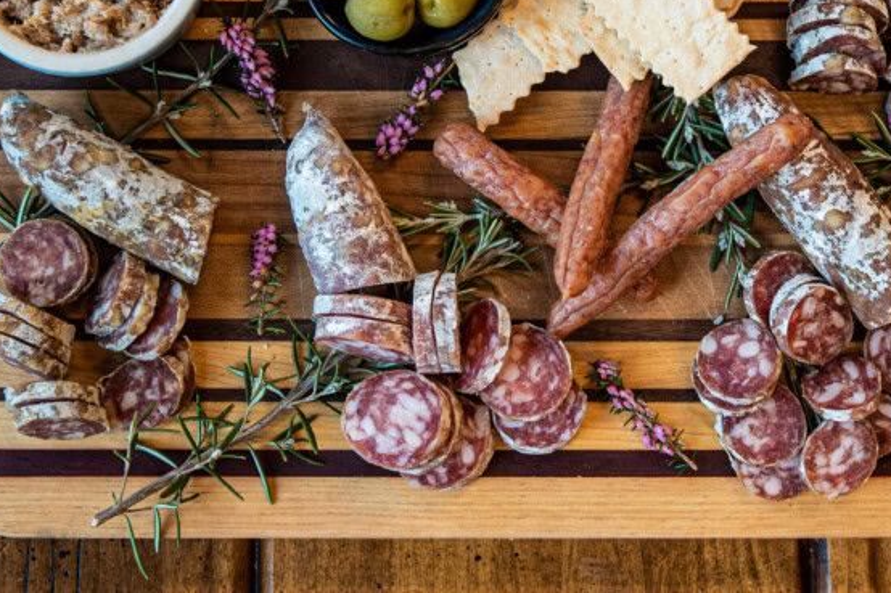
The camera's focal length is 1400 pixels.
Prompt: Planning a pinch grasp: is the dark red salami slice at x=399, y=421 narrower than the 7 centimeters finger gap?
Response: yep

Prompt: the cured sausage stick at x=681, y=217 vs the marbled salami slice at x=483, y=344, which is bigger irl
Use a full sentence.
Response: By real-world size, the winner out of the cured sausage stick at x=681, y=217 and the marbled salami slice at x=483, y=344 is the cured sausage stick.

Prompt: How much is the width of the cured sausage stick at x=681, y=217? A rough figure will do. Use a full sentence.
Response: A gripper closing on the cured sausage stick at x=681, y=217 needs an opening of about 2 centimeters.

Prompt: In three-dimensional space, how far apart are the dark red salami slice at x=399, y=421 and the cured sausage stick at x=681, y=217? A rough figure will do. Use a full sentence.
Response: The actual distance between the dark red salami slice at x=399, y=421 and the cured sausage stick at x=681, y=217 is close to 14 centimeters.

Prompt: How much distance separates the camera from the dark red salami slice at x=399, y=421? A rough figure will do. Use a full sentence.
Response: The camera is separated from the dark red salami slice at x=399, y=421 by 57 centimeters.

